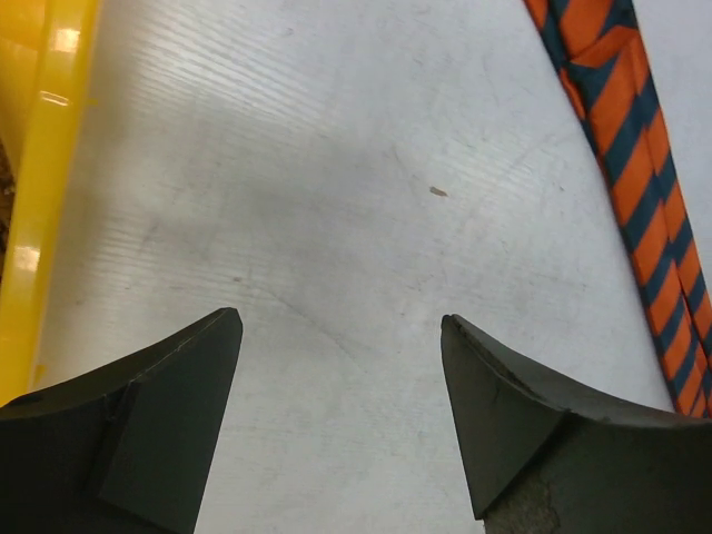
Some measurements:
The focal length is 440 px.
L/R offset to the yellow tray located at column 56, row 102 from the tips (cm)? Round it.
Answer: 9 cm left
Left/right offset of the fabric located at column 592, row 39 with respect to the end effector (cm)? Round it.
Answer: 14 cm right
Estimate how much forward motion is left before the fingertips draw even with the yellow tray. [cm] Round it.
Answer: 5 cm
How far to go forward till I'm level with the fabric (cm)? Round it.
Answer: 18 cm
